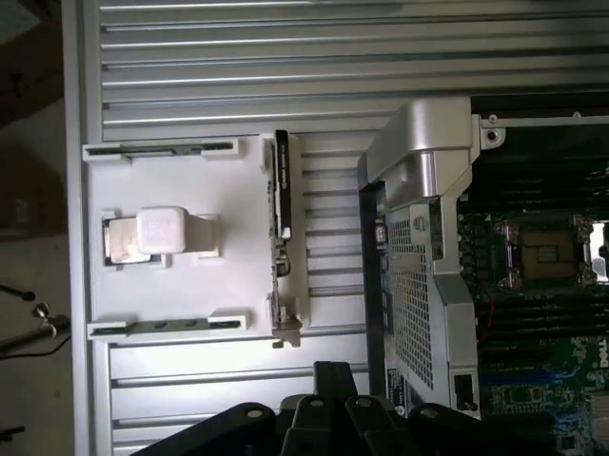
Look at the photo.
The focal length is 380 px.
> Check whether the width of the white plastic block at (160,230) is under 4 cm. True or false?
true
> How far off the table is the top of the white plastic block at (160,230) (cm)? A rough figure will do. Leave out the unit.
15
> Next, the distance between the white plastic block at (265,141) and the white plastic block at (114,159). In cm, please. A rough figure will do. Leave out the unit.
14
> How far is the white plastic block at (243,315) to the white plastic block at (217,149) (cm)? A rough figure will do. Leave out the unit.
16
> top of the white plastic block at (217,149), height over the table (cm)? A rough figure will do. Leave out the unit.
3
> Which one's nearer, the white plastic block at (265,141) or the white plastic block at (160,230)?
white plastic block at (160,230)
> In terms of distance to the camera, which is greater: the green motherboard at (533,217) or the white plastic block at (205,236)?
green motherboard
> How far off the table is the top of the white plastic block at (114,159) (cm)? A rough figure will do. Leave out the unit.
3
